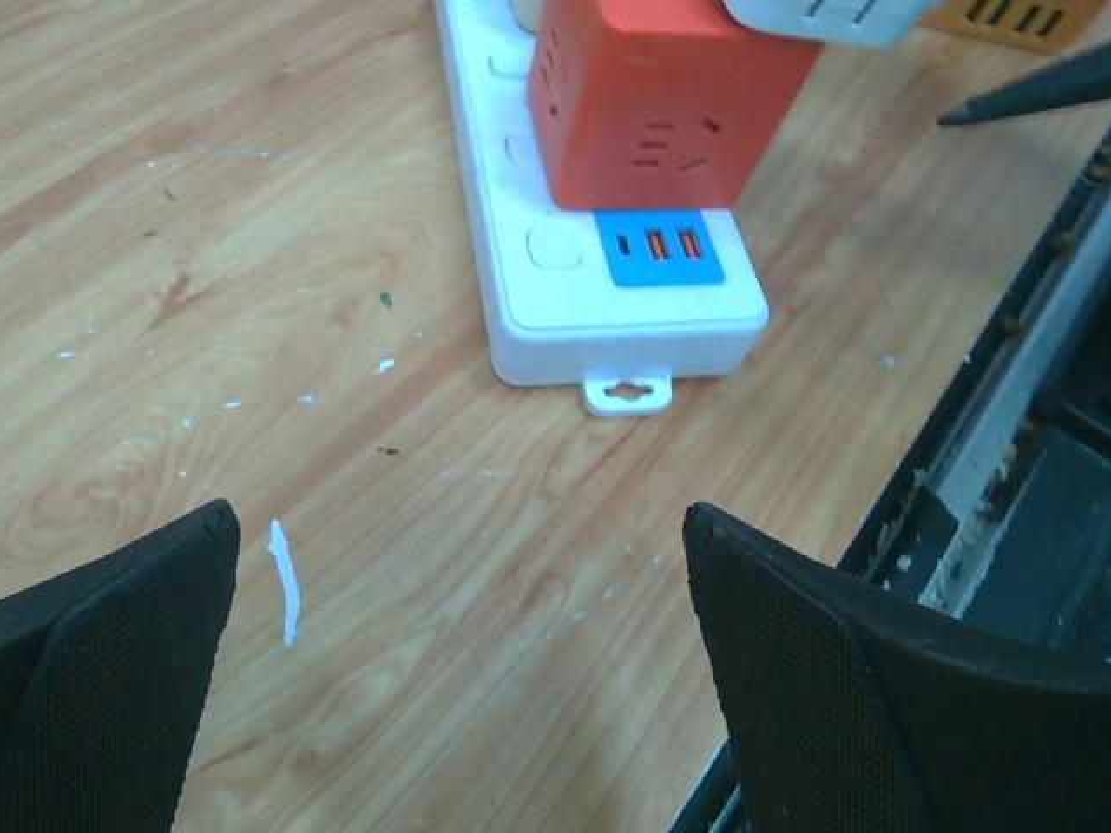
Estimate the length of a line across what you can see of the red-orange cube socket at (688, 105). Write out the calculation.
Physical size ≈ 7.3 cm
Edges: (532, 105), (788, 105)
Apparent size = 788 - 532 = 256 px
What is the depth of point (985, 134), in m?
0.31
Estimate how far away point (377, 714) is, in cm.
18.1
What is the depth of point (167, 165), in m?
0.27
